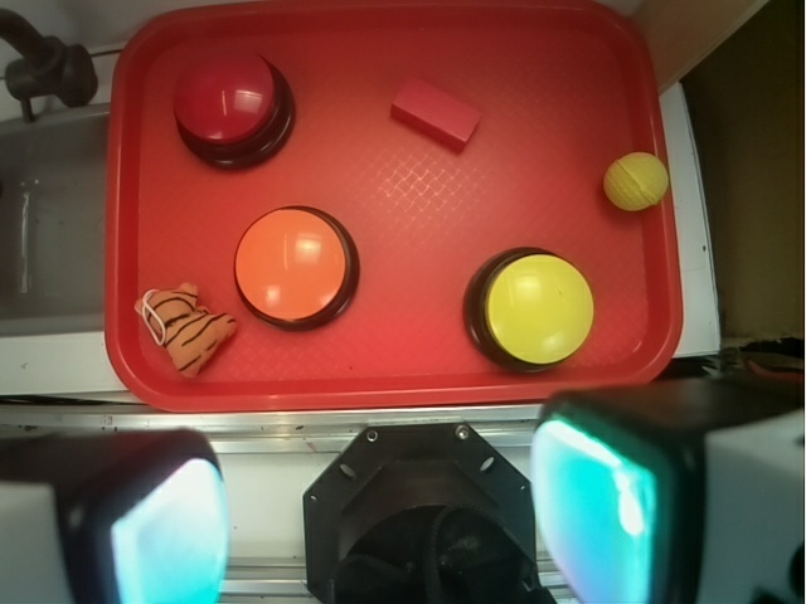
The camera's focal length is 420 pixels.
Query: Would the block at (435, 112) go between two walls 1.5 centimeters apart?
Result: No
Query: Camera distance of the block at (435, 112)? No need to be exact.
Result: ~29 centimeters
